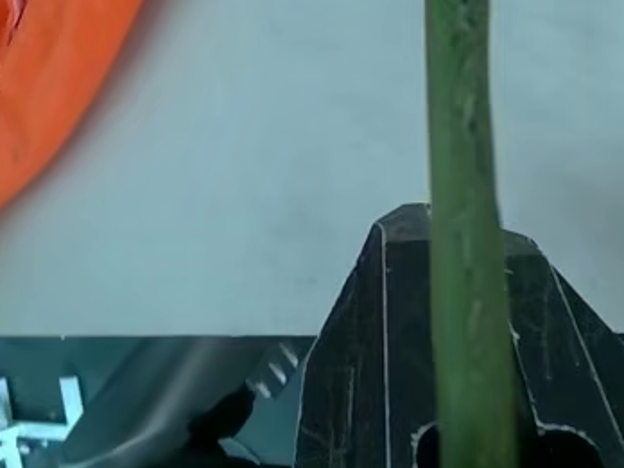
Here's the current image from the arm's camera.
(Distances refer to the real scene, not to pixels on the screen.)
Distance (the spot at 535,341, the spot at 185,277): 0.18 m
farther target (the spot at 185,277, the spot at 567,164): the spot at 185,277
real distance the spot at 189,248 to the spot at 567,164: 0.13 m
